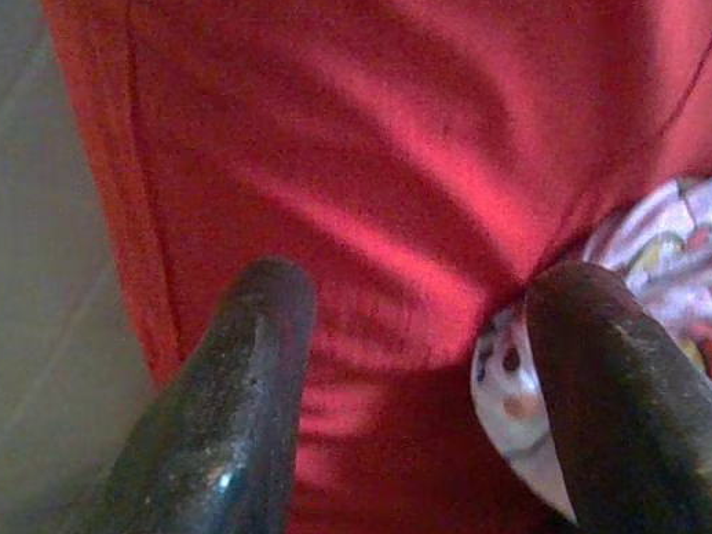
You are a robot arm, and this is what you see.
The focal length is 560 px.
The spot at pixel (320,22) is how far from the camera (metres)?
~0.172 metres

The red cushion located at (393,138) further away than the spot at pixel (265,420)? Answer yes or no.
Yes

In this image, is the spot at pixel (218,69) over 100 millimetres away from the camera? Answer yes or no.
Yes

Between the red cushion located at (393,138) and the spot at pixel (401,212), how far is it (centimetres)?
~4.6 centimetres

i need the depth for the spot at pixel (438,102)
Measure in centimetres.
~20.9 centimetres

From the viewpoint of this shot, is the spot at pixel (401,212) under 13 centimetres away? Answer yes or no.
No

